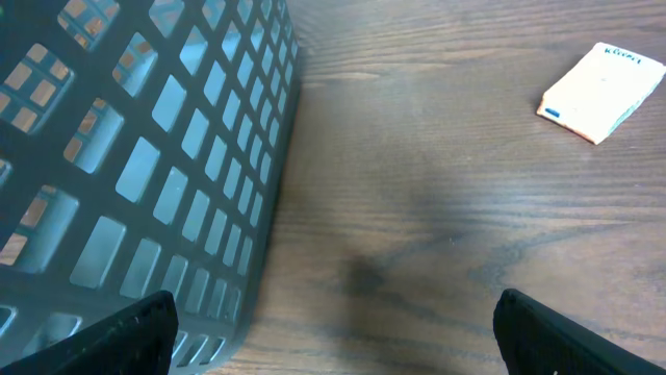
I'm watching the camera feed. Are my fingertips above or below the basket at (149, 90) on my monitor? Below
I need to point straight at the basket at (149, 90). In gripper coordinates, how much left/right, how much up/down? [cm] 7.5 cm left, 4.8 cm up
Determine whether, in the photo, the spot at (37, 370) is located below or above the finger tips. Below
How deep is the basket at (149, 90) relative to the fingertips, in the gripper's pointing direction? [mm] Approx. 70 mm
